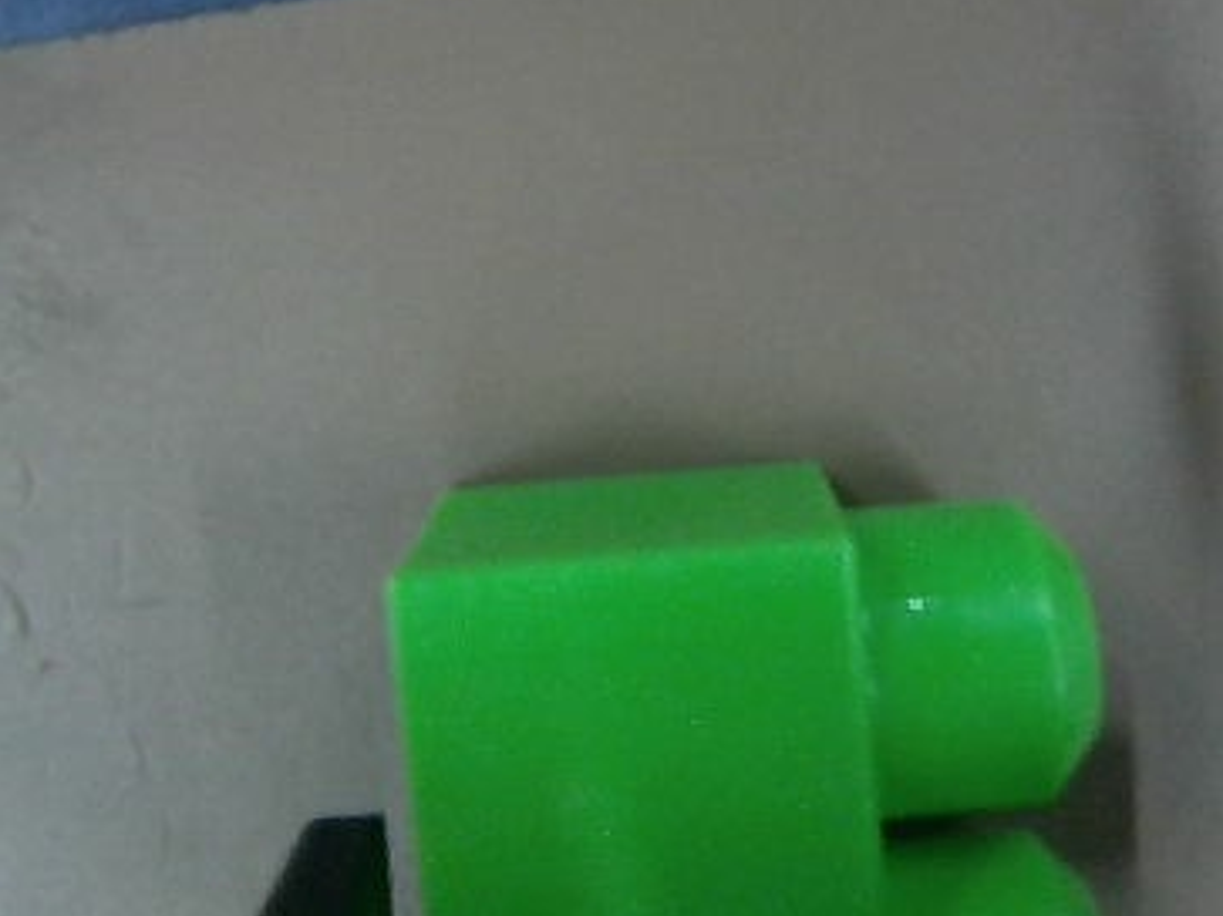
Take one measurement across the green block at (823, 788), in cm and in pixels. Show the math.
True size ≈ 5.6 cm
Opposite edges: (416, 806), (1062, 779)
Apparent size = sqrt((1062 - 416)^2 + (806 - 779)^2) = 647 px
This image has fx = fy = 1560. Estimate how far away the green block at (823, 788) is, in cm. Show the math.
Distance = focal length * true size / apparent size = 1560 * 5.6 / 647 = 13.5 cm
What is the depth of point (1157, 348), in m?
0.154
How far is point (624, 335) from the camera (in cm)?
15.4
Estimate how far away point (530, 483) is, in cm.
15.4
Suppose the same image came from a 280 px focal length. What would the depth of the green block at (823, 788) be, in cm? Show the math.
Distance = focal length * true size / apparent size = 280 * 5.6 / 647 = 2.4 cm
